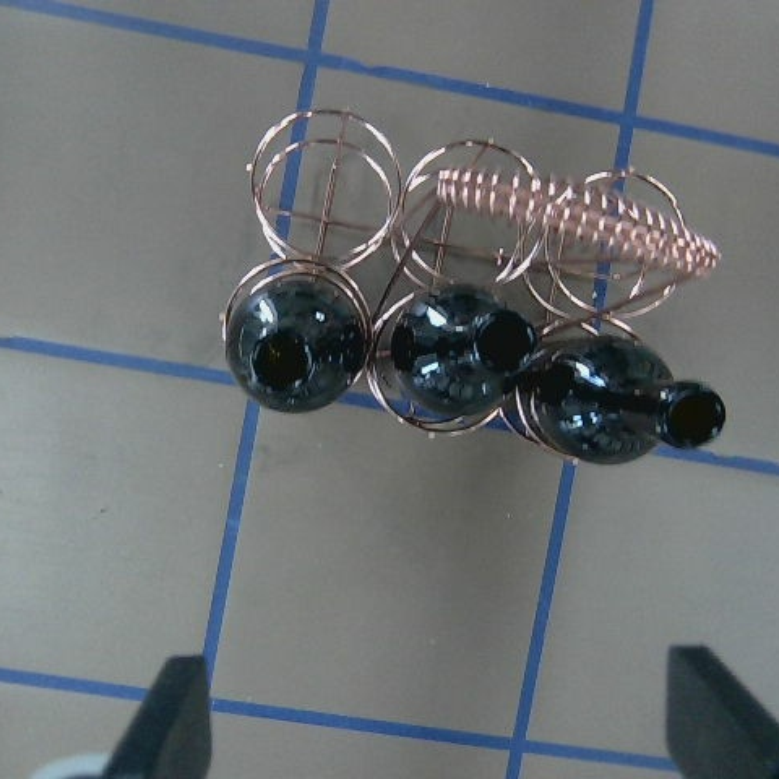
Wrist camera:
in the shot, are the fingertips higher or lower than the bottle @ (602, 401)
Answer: Lower
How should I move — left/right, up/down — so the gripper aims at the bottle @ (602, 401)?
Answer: Right by 101 millimetres and up by 32 millimetres
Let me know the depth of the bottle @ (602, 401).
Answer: 379 millimetres
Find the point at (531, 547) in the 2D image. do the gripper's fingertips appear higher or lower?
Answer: Lower
